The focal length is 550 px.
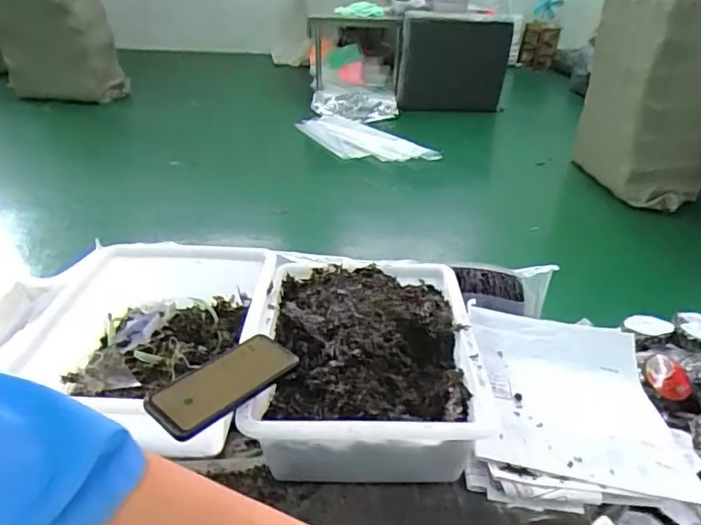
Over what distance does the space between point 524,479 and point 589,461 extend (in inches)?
3.94

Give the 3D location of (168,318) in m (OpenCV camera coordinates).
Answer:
(-0.283, 0.087, 0.863)

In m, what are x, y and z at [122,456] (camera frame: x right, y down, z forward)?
(-0.134, 0.114, 0.325)

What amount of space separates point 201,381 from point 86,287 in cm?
39.5

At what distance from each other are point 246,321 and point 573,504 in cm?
55.3

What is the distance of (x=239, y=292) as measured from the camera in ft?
2.97

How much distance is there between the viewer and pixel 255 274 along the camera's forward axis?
2.913 ft

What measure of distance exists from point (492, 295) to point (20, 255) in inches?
90.88

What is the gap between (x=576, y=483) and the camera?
64.0 centimetres

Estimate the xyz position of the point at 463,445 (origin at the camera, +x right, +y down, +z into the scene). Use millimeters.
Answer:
(122, 198, 593)

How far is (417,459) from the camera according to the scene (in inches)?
23.75

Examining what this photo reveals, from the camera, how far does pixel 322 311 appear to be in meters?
0.76

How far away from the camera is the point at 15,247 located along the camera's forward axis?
2558 millimetres

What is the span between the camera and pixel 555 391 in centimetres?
78.9

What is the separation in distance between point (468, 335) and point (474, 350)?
0.03m

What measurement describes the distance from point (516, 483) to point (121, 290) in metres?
0.66

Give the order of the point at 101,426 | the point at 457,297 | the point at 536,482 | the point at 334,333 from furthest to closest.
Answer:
the point at 457,297 > the point at 334,333 > the point at 536,482 > the point at 101,426

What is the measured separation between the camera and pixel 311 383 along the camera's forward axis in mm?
676

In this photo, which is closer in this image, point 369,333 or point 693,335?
point 369,333

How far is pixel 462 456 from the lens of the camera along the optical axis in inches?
23.79

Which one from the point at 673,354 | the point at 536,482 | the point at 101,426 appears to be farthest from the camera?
the point at 673,354

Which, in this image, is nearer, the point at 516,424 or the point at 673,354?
the point at 516,424

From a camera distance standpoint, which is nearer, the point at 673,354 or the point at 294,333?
the point at 294,333
